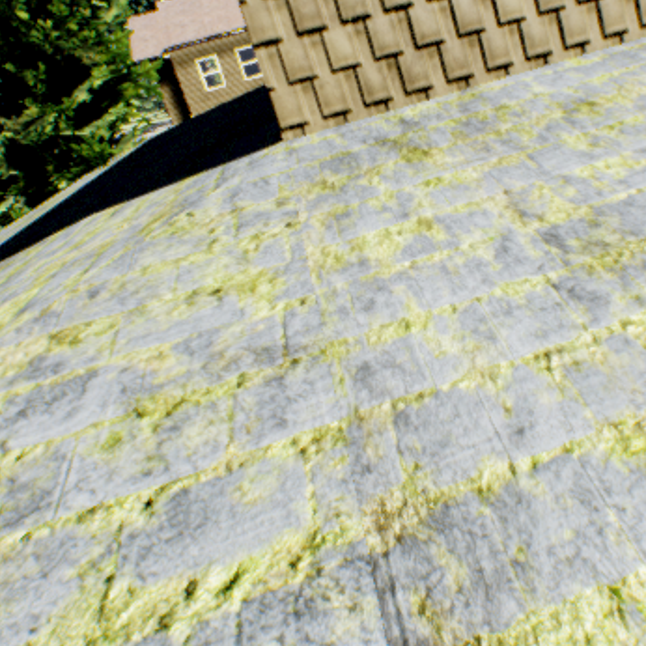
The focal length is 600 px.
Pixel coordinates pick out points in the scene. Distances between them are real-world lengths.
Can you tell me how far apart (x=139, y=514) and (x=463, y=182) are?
6.91 feet

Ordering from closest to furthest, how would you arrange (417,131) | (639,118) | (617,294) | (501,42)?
1. (617,294)
2. (639,118)
3. (417,131)
4. (501,42)

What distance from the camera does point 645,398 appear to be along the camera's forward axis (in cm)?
173

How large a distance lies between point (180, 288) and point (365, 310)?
1.03 meters

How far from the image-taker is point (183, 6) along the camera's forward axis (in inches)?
1174

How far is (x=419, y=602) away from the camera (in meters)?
1.53

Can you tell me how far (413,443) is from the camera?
1884mm

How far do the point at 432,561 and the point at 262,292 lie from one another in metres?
1.51

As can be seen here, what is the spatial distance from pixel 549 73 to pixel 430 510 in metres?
3.48

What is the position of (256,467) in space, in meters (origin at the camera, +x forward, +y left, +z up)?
(2.02, 0.19, -0.43)

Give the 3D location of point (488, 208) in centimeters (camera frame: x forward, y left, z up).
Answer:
(278, -81, 56)

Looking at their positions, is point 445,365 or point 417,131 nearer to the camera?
point 445,365

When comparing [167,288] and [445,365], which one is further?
[167,288]

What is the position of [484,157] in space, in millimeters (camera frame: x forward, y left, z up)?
(3199, -918, 938)

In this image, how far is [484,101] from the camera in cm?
384

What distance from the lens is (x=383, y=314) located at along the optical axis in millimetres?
2398

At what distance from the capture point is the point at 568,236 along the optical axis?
7.97ft

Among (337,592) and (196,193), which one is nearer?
(337,592)

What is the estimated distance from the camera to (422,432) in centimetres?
190

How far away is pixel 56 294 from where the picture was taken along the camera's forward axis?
3419 millimetres

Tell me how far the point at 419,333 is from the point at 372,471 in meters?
0.60

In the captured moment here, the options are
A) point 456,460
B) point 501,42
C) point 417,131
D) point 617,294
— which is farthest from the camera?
point 501,42

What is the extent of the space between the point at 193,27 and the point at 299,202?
2993cm
